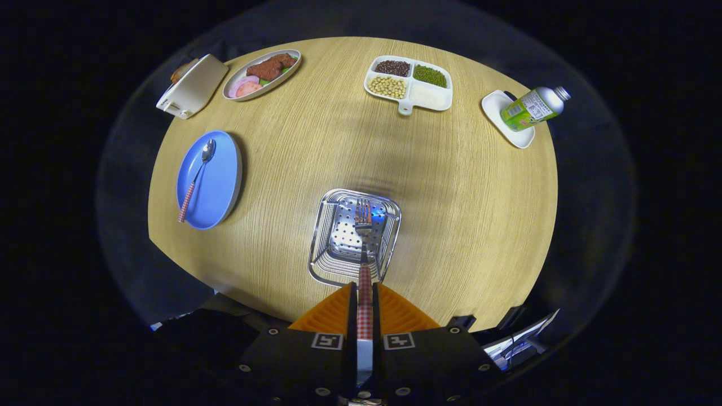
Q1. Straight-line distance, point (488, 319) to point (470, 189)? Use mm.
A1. Approximately 311 mm.

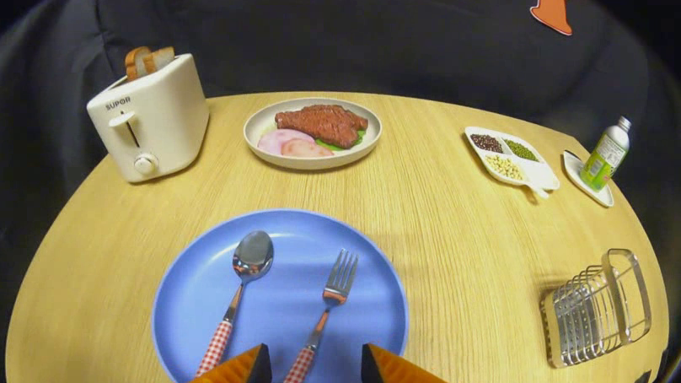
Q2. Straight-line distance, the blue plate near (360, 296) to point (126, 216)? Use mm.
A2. Approximately 305 mm.

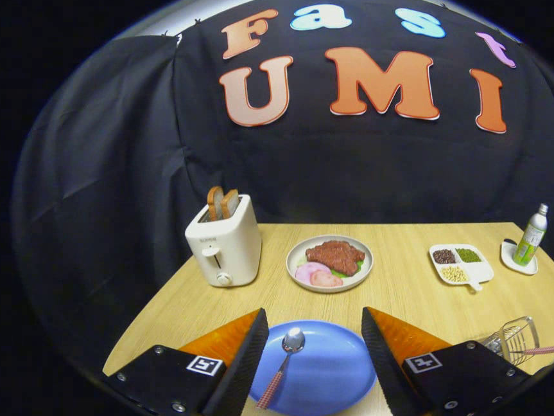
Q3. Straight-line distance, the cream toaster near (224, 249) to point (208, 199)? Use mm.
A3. Approximately 139 mm.

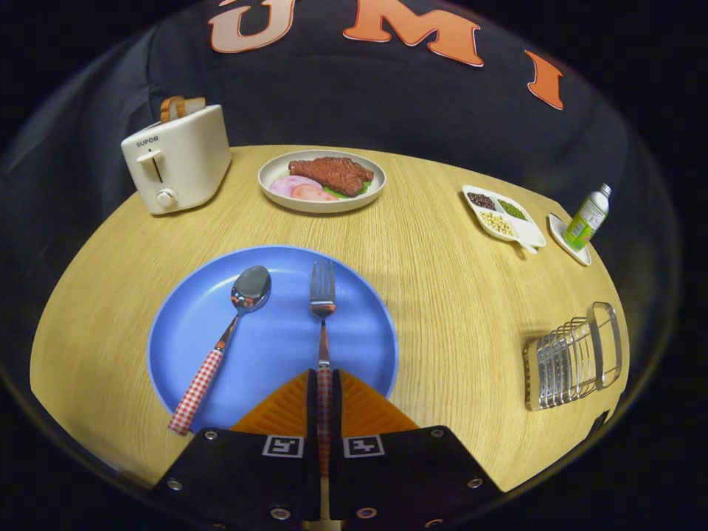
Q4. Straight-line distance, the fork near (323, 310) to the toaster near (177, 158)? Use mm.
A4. Approximately 282 mm.

